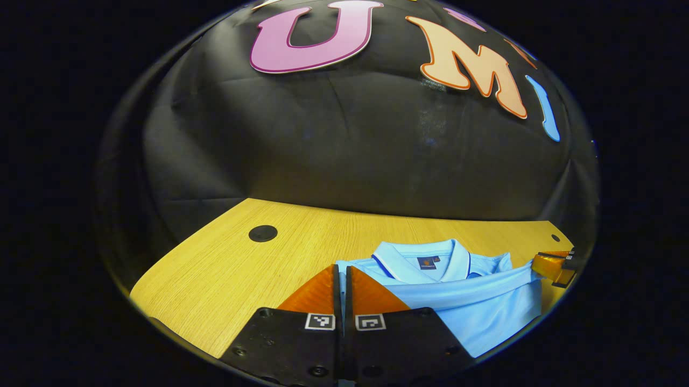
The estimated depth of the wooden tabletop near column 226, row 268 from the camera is 0.167 m.
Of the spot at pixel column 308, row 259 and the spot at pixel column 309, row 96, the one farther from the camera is the spot at pixel column 309, row 96.
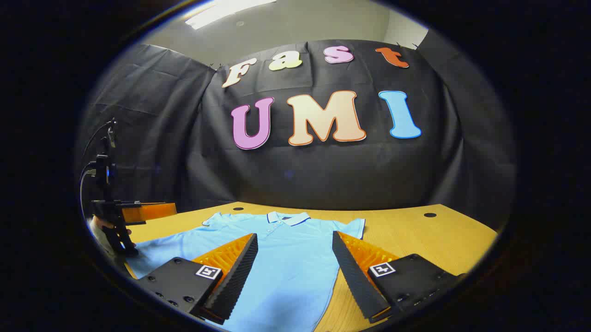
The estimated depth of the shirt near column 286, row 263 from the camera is 0.239 m.
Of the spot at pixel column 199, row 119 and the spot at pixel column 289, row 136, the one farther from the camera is the spot at pixel column 199, row 119.
